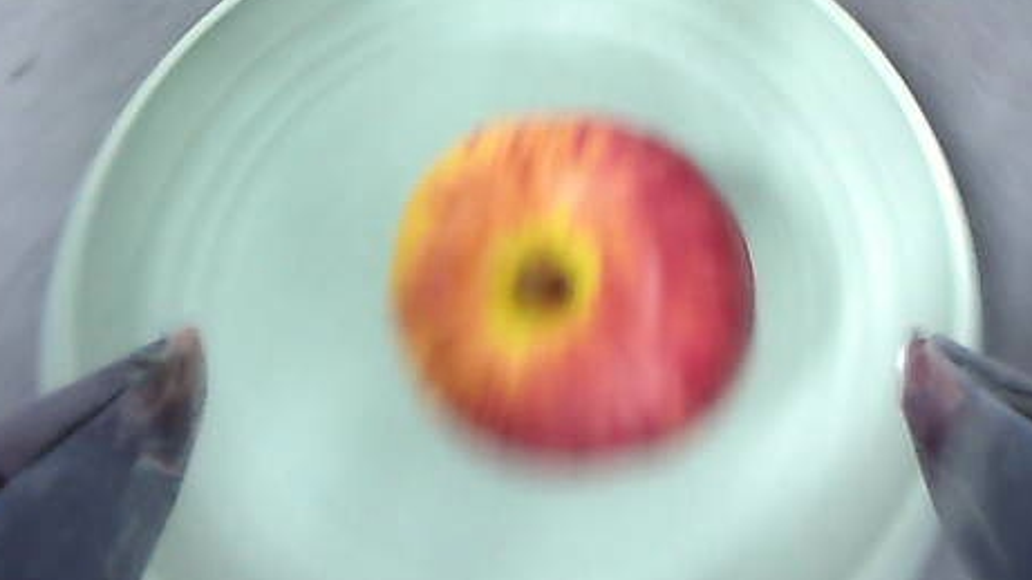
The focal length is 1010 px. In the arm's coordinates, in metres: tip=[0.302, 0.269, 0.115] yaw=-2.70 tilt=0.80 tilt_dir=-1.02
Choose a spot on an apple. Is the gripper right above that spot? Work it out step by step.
Apple: at (574, 294)
Going straight down, the gripper lands at: (581, 408)
Gap right in the picture ≈ -0.002 m
Gap up in the picture ≈ 0.017 m
Picture right, in the arm's axes = (cos(yaw), sin(yaw)) = (cos(-2.70), sin(-2.70)) = (-0.904, -0.427)
Picture up, in the arm's axes = (-sin(yaw), cos(yaw)) = (0.427, -0.904)
Move = gap right × picture right + gap up × picture up = -0.002 × (-0.904, -0.427) + 0.017 × (0.427, -0.904) = (0.009, -0.015) m
Target = tip + move = (0.302, 0.269) + (0.009, -0.015) = (0.311, 0.254) m
Distance to move = √(0.009² + (-0.015)²) = 0.017 m
Lined up (within 0.02 m)? 0.017 < 0.02, so yes
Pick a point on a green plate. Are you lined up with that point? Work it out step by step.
Green plate: at (354, 556)
Going straight down, the gripper lands at: (581, 408)
Gap right in the picture ≈ -0.056 m
Gap up in the picture ≈ -0.020 m
Picture right, in the arm's axes = (cos(yaw), sin(yaw)) = (cos(-2.70), sin(-2.70)) = (-0.904, -0.427)
Picture up, in the arm's axes = (-sin(yaw), cos(yaw)) = (0.427, -0.904)
Move = gap right × picture right + gap up × picture up = -0.056 × (-0.904, -0.427) + (-0.020) × (0.427, -0.904) = (0.042, 0.042) m
Target = tip + move = (0.302, 0.269) + (0.042, 0.042) = (0.344, 0.311) m
Distance to move = √(0.042² + 0.042²) = 0.059 m
Lined up (within 0.02 m)? 0.059 ≥ 0.02, so no
